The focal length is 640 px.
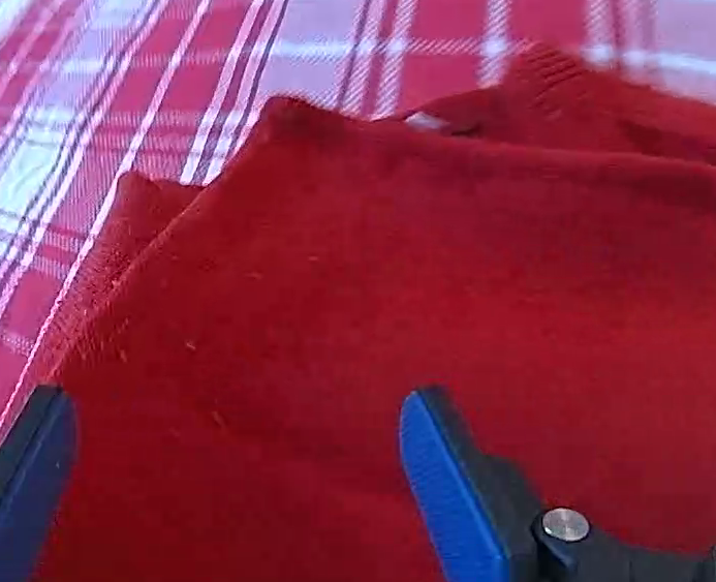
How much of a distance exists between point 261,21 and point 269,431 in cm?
21.0

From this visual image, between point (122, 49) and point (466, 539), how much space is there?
341 mm

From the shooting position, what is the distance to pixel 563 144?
189mm

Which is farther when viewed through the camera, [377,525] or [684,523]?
[377,525]

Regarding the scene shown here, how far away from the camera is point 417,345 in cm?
16.9

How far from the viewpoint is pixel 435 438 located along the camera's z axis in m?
0.107

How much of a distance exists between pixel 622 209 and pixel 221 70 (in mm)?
201

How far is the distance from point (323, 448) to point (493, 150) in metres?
0.099

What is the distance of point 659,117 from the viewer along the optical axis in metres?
0.182

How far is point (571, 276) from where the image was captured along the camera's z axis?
0.539 ft

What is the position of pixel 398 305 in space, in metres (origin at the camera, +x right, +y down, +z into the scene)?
(0.011, 0.004, 0.177)

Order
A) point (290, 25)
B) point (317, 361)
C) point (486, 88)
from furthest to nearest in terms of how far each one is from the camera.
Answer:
point (290, 25) > point (486, 88) > point (317, 361)

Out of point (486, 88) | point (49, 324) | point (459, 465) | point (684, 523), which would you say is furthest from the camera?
point (49, 324)

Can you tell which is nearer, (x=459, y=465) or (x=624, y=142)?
(x=459, y=465)

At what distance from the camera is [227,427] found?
0.559 feet

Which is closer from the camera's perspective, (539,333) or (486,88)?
(539,333)

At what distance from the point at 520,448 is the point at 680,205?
0.080 metres

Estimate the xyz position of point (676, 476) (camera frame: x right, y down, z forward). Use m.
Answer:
(0.077, 0.044, 0.133)

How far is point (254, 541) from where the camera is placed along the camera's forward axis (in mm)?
154

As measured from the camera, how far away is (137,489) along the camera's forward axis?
165 millimetres

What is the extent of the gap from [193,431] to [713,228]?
156mm

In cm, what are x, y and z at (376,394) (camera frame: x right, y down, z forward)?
(0.5, 2.7, 16.6)

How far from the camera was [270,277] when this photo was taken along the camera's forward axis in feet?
0.622
